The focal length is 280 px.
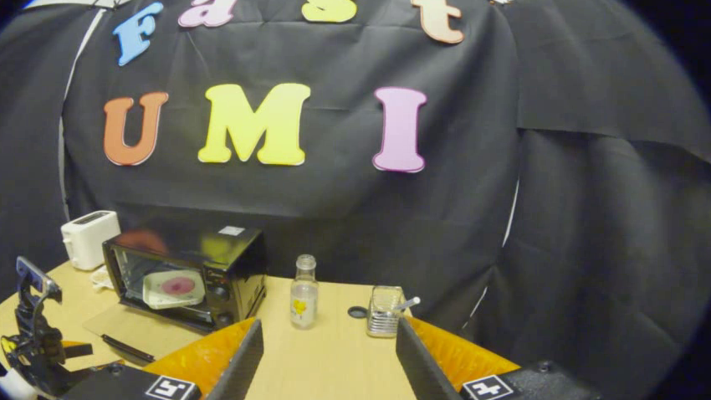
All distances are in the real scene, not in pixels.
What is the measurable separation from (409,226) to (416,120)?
0.380m

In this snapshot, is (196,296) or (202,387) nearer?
(202,387)

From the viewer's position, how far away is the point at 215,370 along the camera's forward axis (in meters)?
0.077

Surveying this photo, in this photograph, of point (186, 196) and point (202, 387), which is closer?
point (202, 387)

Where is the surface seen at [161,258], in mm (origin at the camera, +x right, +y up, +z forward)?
(-371, -121, 405)

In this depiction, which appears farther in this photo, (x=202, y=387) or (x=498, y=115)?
(x=498, y=115)

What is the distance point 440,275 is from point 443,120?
59.3cm

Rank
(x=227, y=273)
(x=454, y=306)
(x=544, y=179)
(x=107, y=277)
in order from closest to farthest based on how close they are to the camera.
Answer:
(x=227, y=273) < (x=107, y=277) < (x=544, y=179) < (x=454, y=306)

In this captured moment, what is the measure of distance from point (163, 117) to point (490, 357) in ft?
3.451

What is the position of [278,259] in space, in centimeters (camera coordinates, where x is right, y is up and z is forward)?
(-25.3, -22.3, 83.8)

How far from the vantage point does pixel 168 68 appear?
2.251 ft

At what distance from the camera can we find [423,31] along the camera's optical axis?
2.562 ft

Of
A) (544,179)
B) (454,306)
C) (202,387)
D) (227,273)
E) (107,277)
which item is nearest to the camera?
(202,387)

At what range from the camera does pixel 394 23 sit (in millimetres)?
767

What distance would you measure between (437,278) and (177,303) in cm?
79.7

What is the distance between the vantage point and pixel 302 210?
82.5 centimetres

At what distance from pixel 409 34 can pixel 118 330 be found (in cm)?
130.6

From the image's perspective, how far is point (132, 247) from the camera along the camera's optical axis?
411 millimetres

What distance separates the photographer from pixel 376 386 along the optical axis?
1.189ft

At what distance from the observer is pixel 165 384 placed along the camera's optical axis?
0.051 metres

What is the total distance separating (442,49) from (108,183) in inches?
54.98

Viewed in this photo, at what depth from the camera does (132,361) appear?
0.930 feet

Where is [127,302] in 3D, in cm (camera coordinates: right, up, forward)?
(-52.8, -26.4, 41.2)
